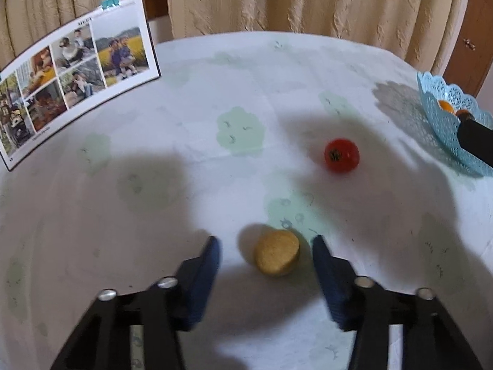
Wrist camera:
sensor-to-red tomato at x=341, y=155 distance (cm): 15
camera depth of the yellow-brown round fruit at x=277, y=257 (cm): 11
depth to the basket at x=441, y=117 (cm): 18
